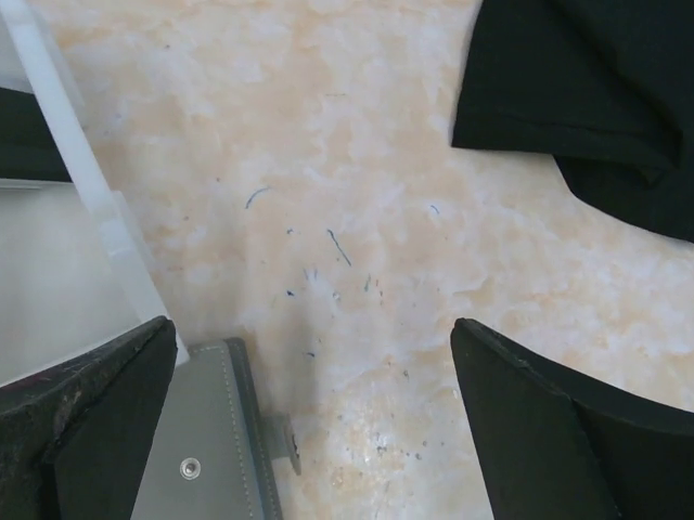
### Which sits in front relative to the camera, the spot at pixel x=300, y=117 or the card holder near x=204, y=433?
Going with the card holder near x=204, y=433.

